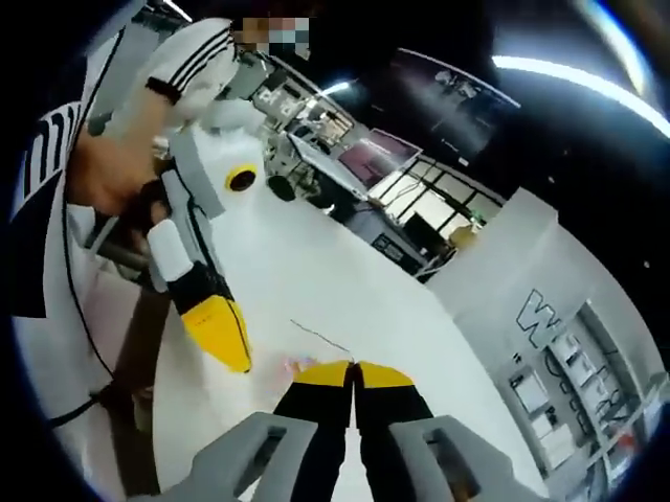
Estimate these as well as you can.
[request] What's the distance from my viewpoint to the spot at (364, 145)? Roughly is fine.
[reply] Maybe 32 inches.
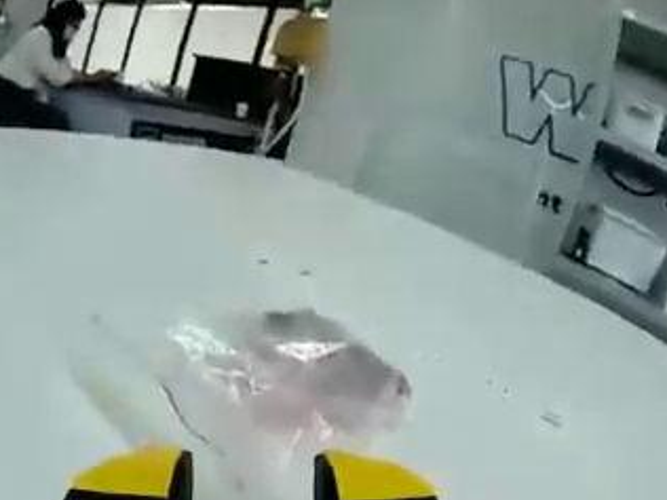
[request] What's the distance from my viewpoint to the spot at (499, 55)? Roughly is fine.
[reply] Maybe 89 inches.
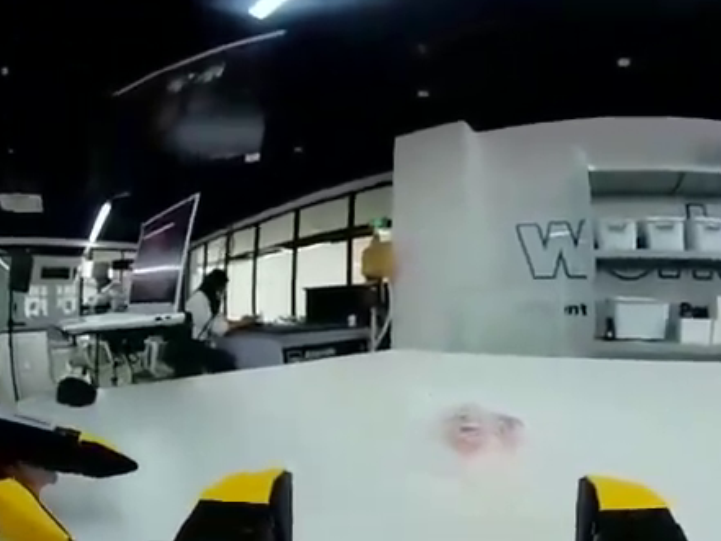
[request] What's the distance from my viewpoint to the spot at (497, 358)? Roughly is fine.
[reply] Maybe 37 inches.
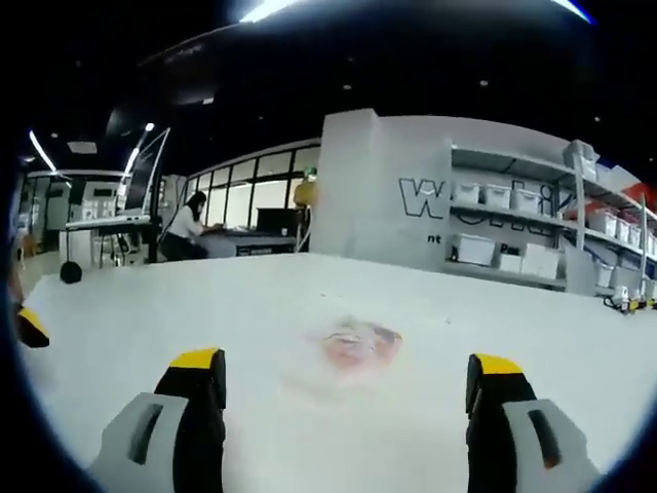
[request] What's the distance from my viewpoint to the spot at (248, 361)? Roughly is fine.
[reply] Maybe 7 inches.
